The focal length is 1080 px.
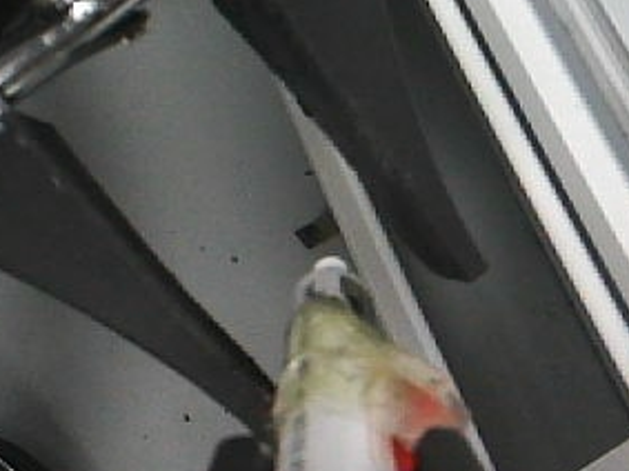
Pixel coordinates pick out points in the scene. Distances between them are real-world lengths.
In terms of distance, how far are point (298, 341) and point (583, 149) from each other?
0.737 ft

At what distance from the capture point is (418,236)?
0.184m

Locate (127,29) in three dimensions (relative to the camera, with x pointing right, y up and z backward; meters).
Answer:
(-0.034, 0.037, -0.197)

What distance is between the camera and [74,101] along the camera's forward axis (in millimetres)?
1278

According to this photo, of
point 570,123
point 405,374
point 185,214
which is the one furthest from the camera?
point 185,214

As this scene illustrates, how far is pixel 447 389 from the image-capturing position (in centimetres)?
14.7

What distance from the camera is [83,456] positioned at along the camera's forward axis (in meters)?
1.109

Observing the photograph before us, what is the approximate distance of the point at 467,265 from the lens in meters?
0.179

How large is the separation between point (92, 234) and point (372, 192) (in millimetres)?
51

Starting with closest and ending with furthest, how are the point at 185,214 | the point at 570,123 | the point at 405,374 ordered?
the point at 405,374, the point at 570,123, the point at 185,214

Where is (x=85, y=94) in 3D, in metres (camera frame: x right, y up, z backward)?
(-0.267, 0.165, -1.282)

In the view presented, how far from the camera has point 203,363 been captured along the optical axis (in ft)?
0.553

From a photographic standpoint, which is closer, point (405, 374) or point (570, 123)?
point (405, 374)

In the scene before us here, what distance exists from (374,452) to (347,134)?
7.1 cm

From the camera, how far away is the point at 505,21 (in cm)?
37.6

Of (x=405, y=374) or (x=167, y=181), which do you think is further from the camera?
(x=167, y=181)

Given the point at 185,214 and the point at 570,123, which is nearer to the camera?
the point at 570,123

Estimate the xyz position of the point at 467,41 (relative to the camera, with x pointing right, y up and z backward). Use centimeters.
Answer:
(6.2, 7.9, -43.8)

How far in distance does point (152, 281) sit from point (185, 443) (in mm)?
982

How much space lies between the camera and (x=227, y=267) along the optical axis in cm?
120.3

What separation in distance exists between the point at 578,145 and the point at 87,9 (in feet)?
0.754

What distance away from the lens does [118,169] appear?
124.4cm

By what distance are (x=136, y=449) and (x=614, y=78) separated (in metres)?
0.883
